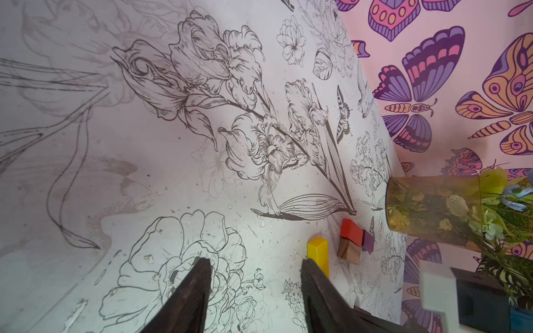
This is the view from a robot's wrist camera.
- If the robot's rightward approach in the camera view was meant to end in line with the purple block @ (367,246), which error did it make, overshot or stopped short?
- stopped short
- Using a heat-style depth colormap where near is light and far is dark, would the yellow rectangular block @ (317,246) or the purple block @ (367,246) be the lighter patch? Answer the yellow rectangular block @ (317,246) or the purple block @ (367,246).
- the yellow rectangular block
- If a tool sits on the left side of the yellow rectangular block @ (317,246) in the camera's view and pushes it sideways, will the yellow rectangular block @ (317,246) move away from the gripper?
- yes
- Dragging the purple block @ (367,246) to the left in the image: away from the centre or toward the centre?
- toward the centre
